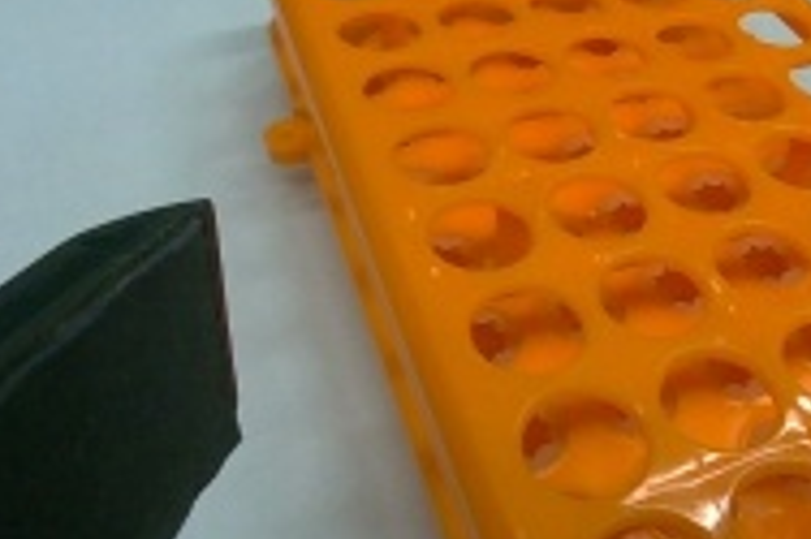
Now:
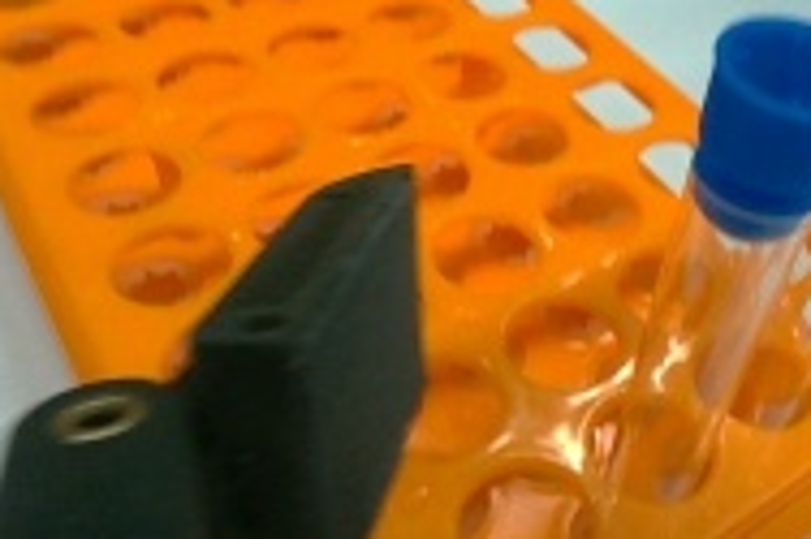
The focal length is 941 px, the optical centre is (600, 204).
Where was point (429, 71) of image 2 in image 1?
[764, 152]
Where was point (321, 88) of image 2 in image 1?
[660, 159]
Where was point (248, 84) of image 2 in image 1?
[588, 146]
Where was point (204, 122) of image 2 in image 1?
[551, 182]
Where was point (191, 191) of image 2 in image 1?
[543, 253]
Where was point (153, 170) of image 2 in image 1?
[491, 220]
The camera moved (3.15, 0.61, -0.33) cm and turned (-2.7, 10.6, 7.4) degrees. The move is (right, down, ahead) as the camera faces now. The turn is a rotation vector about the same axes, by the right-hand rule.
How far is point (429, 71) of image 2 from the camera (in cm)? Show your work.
In image 1: (764, 152)
Lens distortion: small
With the camera's turn undone = (764, 152) rotated by (2.7, -10.6, -7.4) degrees = (578, 99)
Parallax in x = 578 - 429 = 149 px
Pixels from centre = 578 - 600 = -22 px
Depth = (focal length · move right - pixels from centre · move ahead) / parallax = (941 · 3.15 - (-22) · (-0.33)) / 149 = (2964.15 - 7.26) / 149 = 2956.89 / 149 = 19.8 cm
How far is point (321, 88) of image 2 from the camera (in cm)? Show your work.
In image 1: (660, 159)
Lens distortion: small
With the camera's turn undone = (660, 159) rotated by (2.7, -10.6, -7.4) degrees = (476, 118)
Parallax in x = 476 - 321 = 155 px
Pixels from centre = 476 - 600 = -124 px
Depth = (focal length · move right - pixels from centre · move ahead) / parallax = (941 · 3.15 - (-124) · (-0.33)) / 155 = (2964.15 - 40.92) / 155 = 2923.23 / 155 = 18.9 cm
